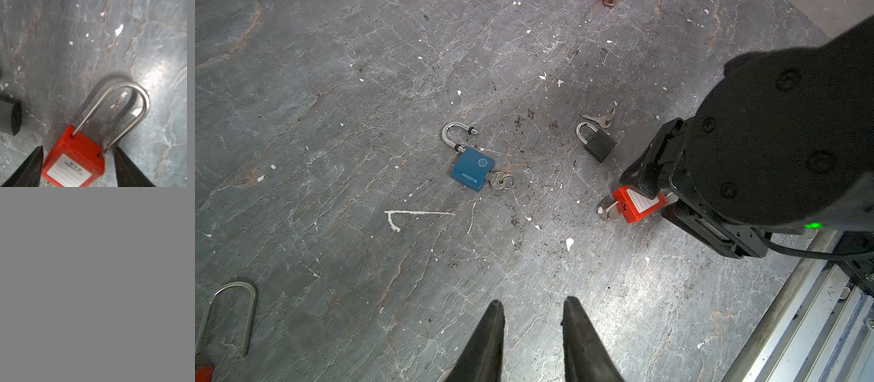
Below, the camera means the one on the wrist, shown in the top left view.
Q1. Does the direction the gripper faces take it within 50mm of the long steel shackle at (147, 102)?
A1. no

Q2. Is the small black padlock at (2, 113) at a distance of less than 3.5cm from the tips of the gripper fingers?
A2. no

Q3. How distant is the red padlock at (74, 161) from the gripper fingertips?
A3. 14mm

